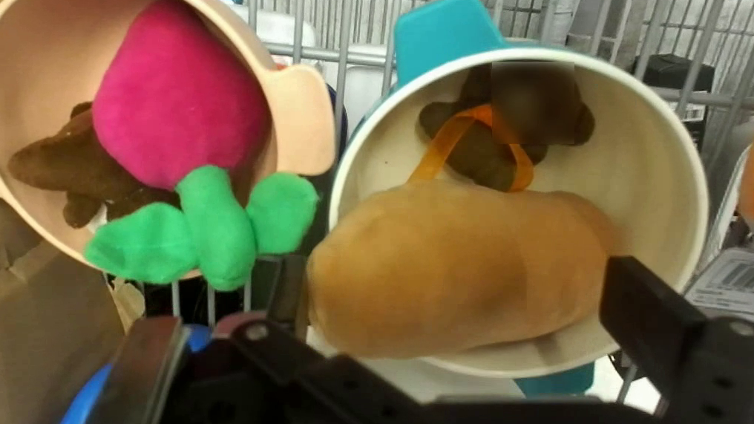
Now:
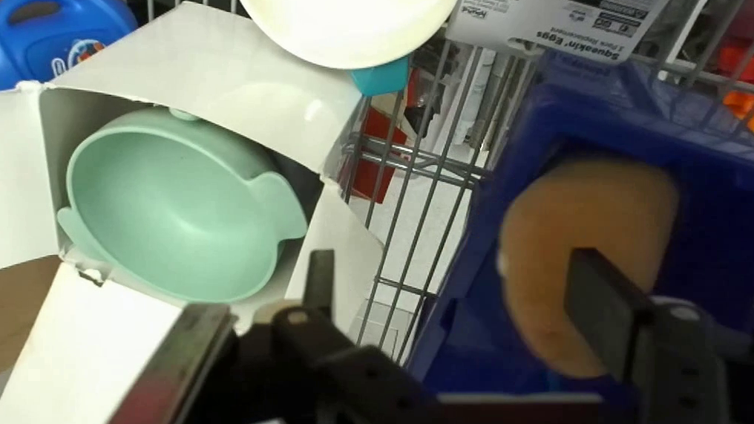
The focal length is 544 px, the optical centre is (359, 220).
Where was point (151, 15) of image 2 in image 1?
hidden
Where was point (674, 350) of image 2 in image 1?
on the gripper
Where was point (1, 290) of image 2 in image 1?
out of view
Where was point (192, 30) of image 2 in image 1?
hidden
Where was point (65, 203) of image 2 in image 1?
out of view
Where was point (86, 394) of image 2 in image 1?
out of view
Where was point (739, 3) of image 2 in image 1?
out of view
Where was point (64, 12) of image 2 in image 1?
hidden
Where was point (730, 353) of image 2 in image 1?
on the gripper
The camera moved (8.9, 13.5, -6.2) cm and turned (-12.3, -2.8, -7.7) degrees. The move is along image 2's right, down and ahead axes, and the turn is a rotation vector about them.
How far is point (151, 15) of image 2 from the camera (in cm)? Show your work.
Same point in image 1: hidden, so can't triangulate
Estimated depth ~ 37.1 cm
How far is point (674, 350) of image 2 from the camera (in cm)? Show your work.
Same point in image 1: it moves with the camera, so can't triangulate
Estimated depth ~ 10.1 cm
